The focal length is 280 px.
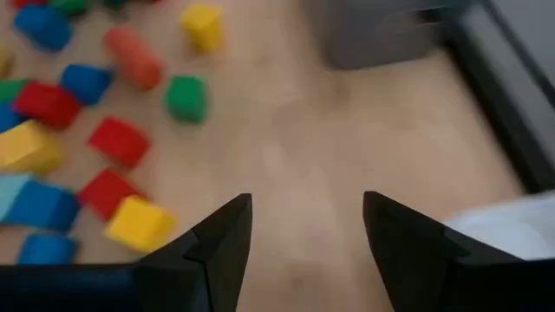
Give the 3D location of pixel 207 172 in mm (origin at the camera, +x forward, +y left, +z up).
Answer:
(239, 61, -13)

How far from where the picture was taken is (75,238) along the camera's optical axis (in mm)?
216

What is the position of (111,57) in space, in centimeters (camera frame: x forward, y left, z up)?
(28.5, 17.2, 10.2)

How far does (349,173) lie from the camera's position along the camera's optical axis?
0.239 m

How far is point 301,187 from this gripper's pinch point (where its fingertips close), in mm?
125

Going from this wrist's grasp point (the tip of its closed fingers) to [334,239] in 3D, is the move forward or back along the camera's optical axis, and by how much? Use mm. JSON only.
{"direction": "forward", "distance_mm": 109}

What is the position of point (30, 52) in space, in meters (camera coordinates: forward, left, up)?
(0.286, 0.256, 0.107)

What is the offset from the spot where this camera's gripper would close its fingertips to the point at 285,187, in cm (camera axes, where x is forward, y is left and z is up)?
(12.5, 0.6, -0.7)

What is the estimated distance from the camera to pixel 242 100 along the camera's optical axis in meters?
0.267

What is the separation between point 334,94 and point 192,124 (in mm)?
136

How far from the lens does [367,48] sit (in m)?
0.249

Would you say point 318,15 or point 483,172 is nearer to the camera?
point 483,172

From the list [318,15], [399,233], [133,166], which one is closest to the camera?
[399,233]

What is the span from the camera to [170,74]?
27.7 centimetres

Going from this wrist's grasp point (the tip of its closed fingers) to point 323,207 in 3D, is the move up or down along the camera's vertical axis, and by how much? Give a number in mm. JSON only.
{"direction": "down", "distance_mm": 22}

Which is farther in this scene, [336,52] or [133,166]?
[336,52]

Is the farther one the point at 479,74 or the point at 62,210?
the point at 479,74

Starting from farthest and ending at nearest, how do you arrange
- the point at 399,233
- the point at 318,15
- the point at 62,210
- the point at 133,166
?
the point at 318,15 → the point at 133,166 → the point at 62,210 → the point at 399,233

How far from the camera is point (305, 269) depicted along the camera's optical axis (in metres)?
0.209

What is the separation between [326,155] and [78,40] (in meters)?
0.285

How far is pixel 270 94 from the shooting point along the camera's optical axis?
270 mm

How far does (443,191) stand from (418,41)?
0.438 ft

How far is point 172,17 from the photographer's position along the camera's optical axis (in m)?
0.307

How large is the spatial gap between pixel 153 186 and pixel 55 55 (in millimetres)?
186

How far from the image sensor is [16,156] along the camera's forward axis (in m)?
0.210

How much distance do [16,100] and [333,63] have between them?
278 millimetres

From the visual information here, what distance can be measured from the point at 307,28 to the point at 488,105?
7.57 inches
